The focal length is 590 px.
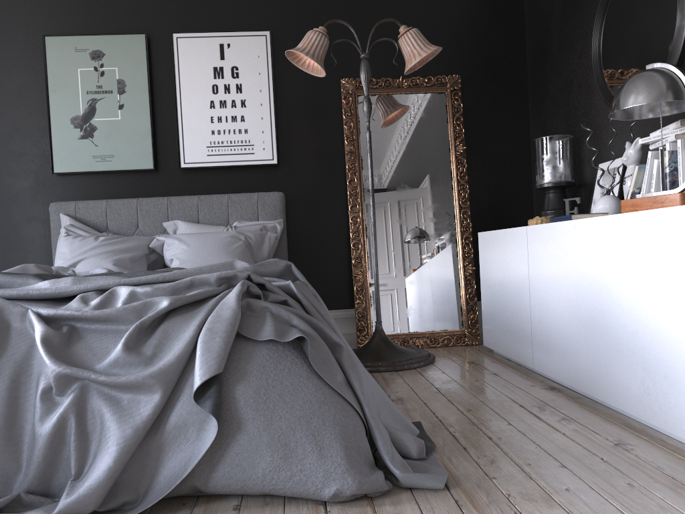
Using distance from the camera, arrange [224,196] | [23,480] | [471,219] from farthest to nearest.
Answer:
[471,219], [224,196], [23,480]

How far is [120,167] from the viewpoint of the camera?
4.64 meters

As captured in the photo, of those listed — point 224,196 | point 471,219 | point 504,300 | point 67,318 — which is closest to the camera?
point 67,318

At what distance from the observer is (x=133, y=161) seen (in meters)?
4.65

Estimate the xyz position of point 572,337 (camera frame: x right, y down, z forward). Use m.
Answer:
(1.15, 0.34, 2.96)

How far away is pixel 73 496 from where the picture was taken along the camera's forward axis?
1.79 metres

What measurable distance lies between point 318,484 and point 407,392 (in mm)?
1493

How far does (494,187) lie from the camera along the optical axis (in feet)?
16.2

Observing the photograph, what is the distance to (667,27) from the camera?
3069mm

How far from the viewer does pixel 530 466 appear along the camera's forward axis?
2.08 metres

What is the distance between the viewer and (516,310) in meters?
3.70

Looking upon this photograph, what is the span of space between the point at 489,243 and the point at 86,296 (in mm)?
2750

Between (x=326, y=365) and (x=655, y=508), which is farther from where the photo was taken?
(x=326, y=365)

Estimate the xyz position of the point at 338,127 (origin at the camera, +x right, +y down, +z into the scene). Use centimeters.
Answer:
(-3, -115, 483)

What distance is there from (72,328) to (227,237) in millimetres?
2090

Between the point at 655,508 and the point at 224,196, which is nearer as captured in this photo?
the point at 655,508

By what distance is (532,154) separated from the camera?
4928mm

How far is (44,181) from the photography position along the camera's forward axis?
465cm

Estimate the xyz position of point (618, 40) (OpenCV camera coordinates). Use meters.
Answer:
(1.64, -1.36, 3.52)

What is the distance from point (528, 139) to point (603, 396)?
9.28ft

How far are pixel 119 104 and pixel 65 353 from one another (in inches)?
125

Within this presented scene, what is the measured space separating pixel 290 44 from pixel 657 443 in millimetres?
3890

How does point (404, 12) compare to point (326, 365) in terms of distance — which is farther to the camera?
point (404, 12)
